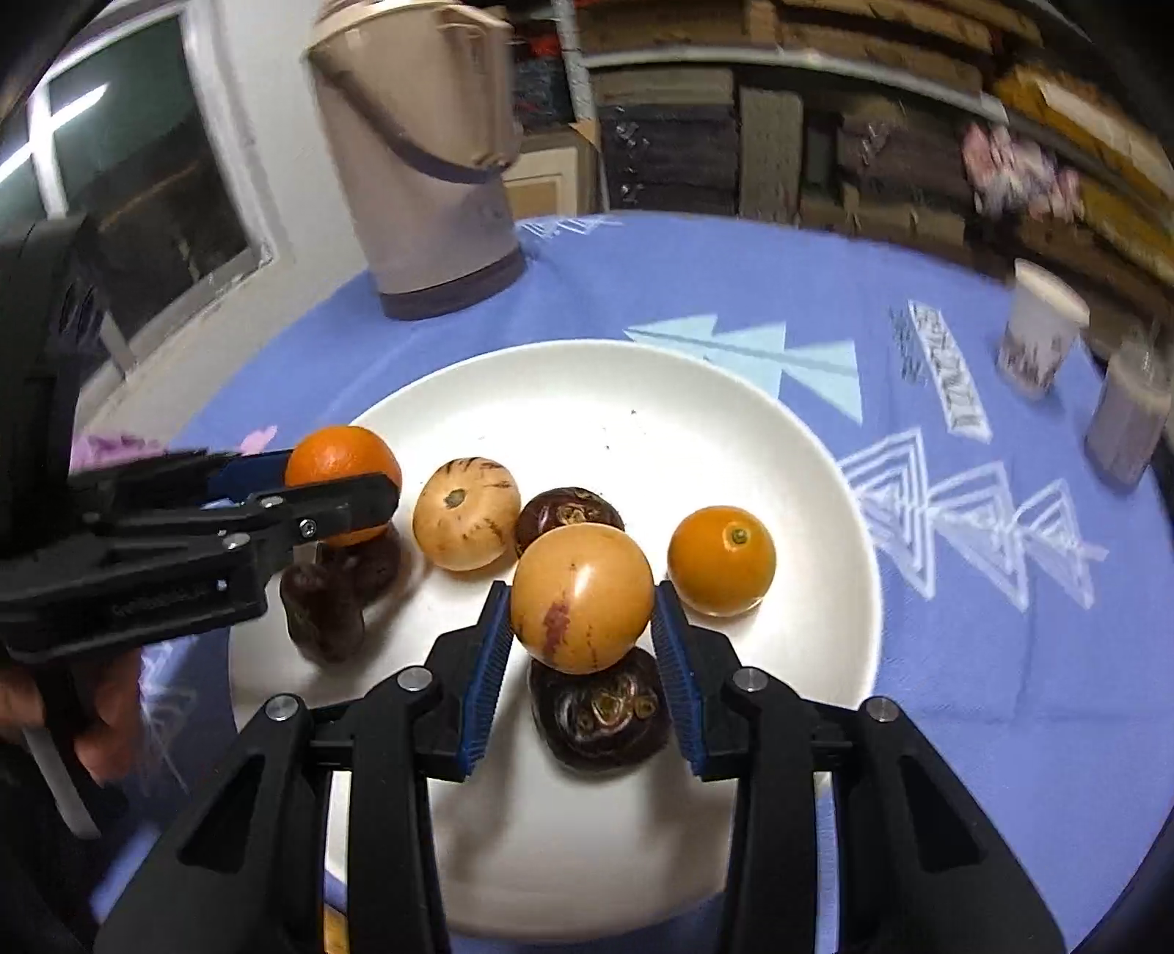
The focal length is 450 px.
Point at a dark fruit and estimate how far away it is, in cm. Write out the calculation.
Location: (564, 505)
Opposite edges: (515, 527), (610, 504)
Apparent span = √((610 - 515)² + (527 - 504)²) = 98 px
Physical span ≈ 3.7 cm
Distance from the camera = focal length · physical span / apparent span = 450 · 3.7 / 98 = 17.0 cm
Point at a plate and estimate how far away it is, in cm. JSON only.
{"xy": [548, 853], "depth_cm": 10.5}
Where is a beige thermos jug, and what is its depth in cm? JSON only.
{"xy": [422, 133], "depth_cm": 25.9}
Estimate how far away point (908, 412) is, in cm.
21.5
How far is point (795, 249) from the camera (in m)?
0.378
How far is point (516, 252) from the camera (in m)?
0.401
